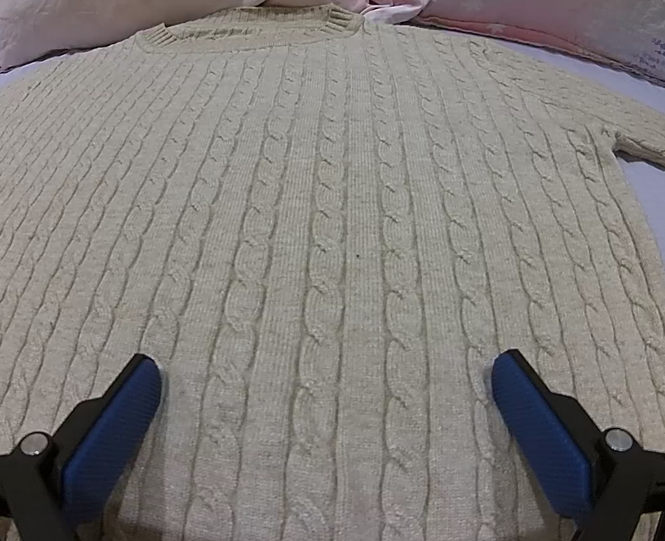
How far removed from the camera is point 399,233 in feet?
0.51

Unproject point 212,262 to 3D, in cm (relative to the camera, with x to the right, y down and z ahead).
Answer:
(-4.5, -0.3, 14.4)

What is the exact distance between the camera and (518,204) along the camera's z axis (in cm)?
16.6

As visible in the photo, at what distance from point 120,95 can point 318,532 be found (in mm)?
294

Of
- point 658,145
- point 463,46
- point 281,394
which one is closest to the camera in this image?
point 281,394

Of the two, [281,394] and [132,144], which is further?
[132,144]

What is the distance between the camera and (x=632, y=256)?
145mm

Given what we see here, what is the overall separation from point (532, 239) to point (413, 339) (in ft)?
0.24

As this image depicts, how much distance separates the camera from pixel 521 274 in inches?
5.58

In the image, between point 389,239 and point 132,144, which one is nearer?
point 389,239

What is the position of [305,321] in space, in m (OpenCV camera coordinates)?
(-0.009, 0.017, 0.129)

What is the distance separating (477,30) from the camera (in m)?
0.35

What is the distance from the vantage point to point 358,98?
0.745 feet

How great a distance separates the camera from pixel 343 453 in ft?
0.33

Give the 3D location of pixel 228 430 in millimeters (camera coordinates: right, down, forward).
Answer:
(-30, 46, 105)

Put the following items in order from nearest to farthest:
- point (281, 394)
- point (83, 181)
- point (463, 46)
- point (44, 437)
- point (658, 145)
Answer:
point (44, 437), point (281, 394), point (83, 181), point (658, 145), point (463, 46)

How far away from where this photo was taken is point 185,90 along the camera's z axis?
0.24 m

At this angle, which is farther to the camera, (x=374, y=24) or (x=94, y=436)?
(x=374, y=24)

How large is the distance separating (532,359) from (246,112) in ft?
0.64

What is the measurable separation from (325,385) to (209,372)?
36 mm

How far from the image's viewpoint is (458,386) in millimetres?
114

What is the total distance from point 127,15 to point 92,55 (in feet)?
0.18

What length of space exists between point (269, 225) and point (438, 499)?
0.12m
